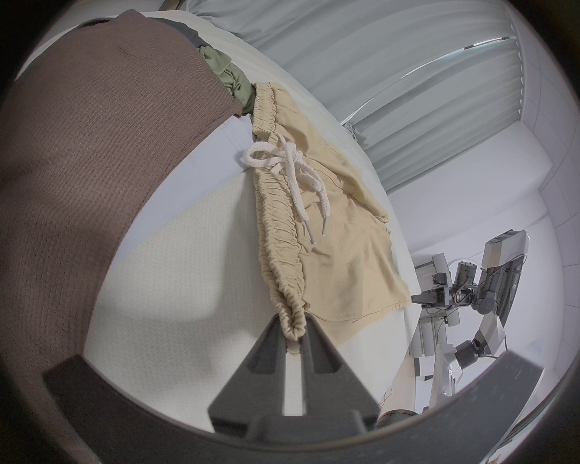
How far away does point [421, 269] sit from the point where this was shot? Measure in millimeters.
It's about 1849 millimeters away.
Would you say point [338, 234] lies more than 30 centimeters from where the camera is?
No.
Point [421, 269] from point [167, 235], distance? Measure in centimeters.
My estimate is 273.3 centimeters.
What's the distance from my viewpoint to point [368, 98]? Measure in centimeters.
Around 90.5 centimeters.
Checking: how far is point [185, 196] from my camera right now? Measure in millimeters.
About 90 millimeters from the camera.
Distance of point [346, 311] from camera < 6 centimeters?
No.
